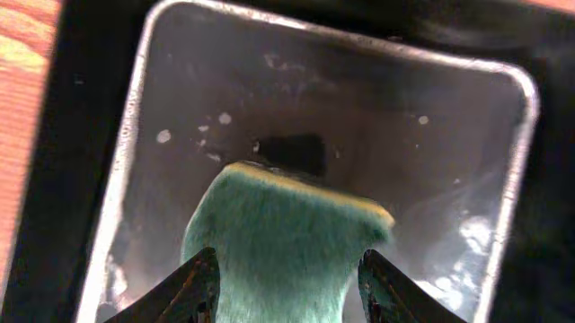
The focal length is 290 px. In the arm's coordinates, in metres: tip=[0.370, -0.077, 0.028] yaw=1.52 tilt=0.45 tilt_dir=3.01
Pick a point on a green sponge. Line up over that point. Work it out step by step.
Green sponge: at (290, 231)
Going straight down, the gripper lands at: (285, 250)
Error right in the image ≈ 0.002 m
Error up in the image ≈ 0.007 m
Image right, in the arm's axes = (cos(yaw), sin(yaw)) = (cos(1.52), sin(1.52)) = (0.051, 0.999)
Image up, in the arm's axes = (-sin(yaw), cos(yaw)) = (-0.999, 0.051)
Move = error right × image right + error up × image up = 0.002 × (0.051, 0.999) + 0.007 × (-0.999, 0.051) = (-0.007, 0.002) m
Target = tip + move = (0.370, -0.077) + (-0.007, 0.002) = (0.363, -0.075) m
Length of the move = √((-0.007)² + 0.002²) = 0.007 m
Lined up already (within 0.02 m)? 0.007 < 0.02, so yes
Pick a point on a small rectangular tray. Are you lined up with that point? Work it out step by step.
Small rectangular tray: at (420, 115)
Going straight down, the gripper lands at: (285, 250)
Error right in the image ≈ 0.058 m
Error up in the image ≈ 0.054 m
Image right, in the arm's axes = (cos(yaw), sin(yaw)) = (cos(1.52), sin(1.52)) = (0.051, 0.999)
Image up, in the arm's axes = (-sin(yaw), cos(yaw)) = (-0.999, 0.051)
Move = error right × image right + error up × image up = 0.058 × (0.051, 0.999) + 0.054 × (-0.999, 0.051) = (-0.051, 0.061) m
Target = tip + move = (0.370, -0.077) + (-0.051, 0.061) = (0.319, -0.016) m
Length of the move = √((-0.051)² + 0.061²) = 0.080 m
Lined up (within 0.02 m)? 0.080 ≥ 0.02, so no
